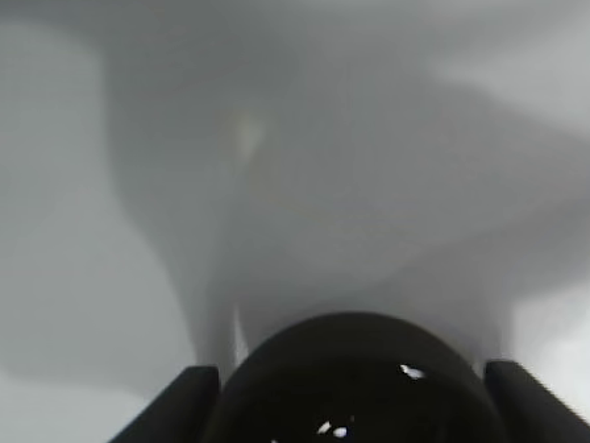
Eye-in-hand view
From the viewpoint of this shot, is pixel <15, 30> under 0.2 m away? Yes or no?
yes

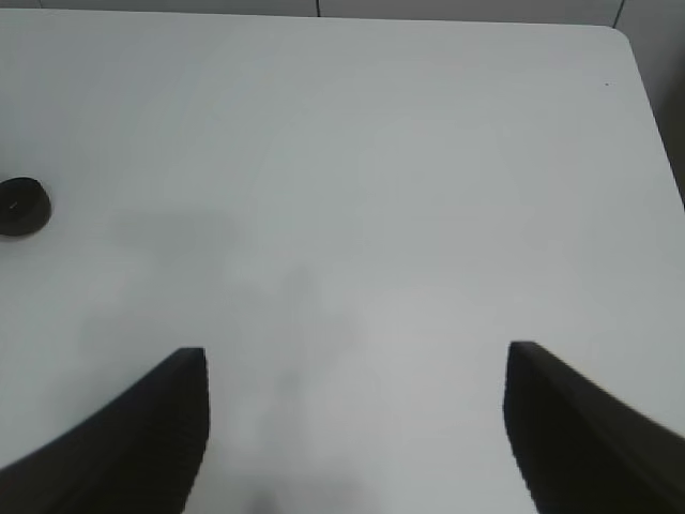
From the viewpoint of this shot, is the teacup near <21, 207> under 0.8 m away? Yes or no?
yes

